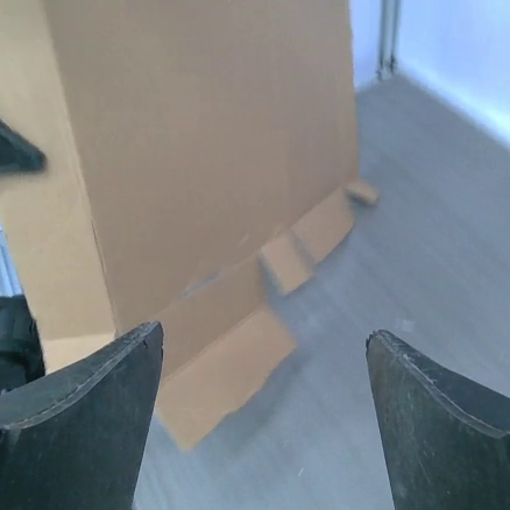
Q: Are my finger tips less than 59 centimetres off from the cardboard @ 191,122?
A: yes
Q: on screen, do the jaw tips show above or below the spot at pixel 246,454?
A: above
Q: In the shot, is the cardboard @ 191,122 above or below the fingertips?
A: above
